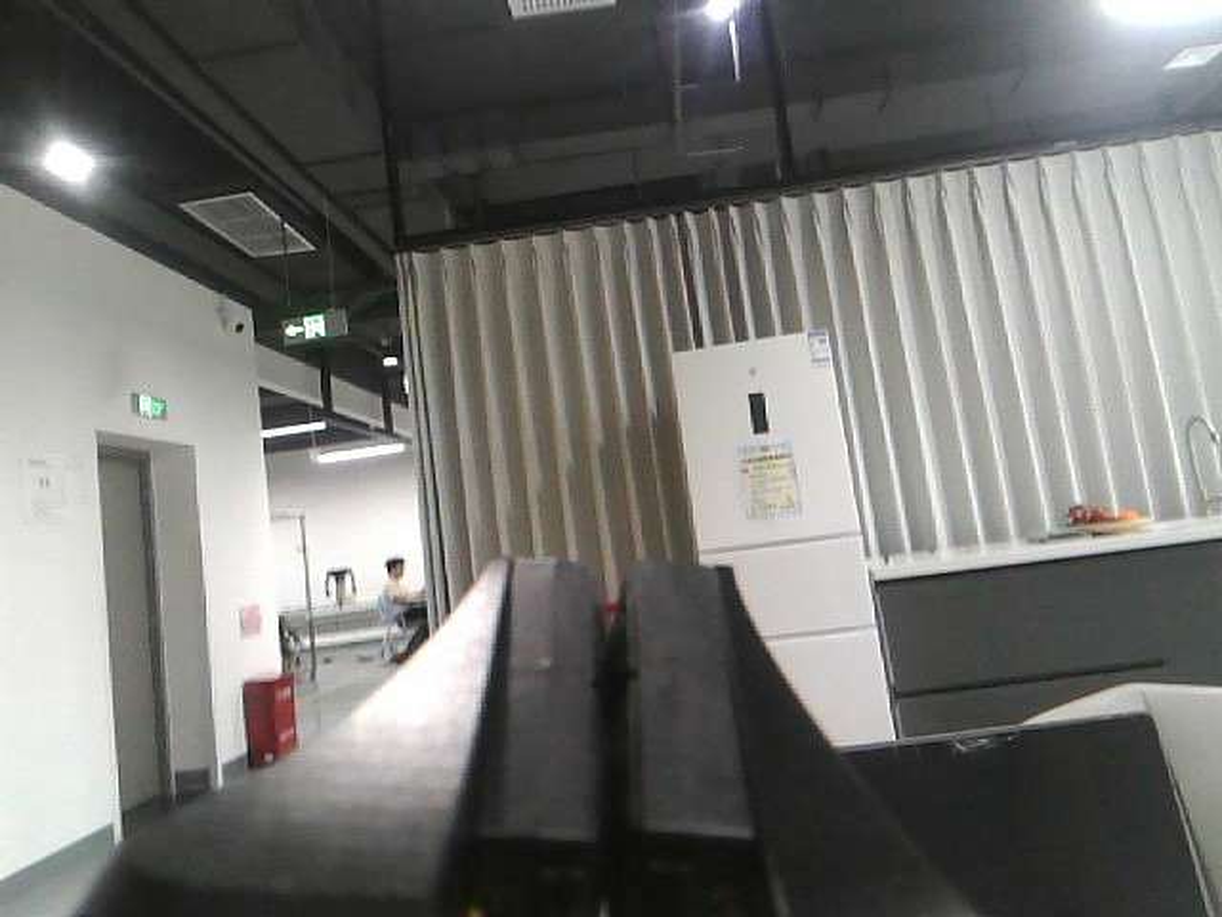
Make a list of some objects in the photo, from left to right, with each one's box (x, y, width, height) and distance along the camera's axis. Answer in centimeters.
1. grey curtain: [401, 134, 821, 462], 405.2 cm
2. white refrigerator: [672, 332, 223, 413], 341.2 cm
3. black flat panel: [748, 394, 21, 42], 342.8 cm
4. black flat panel: [848, 714, 361, 203], 81.3 cm

